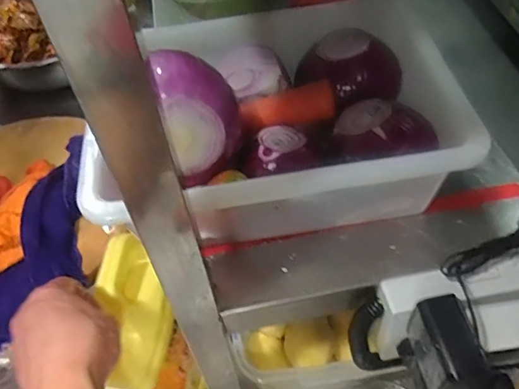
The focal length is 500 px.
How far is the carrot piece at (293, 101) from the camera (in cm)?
40.0
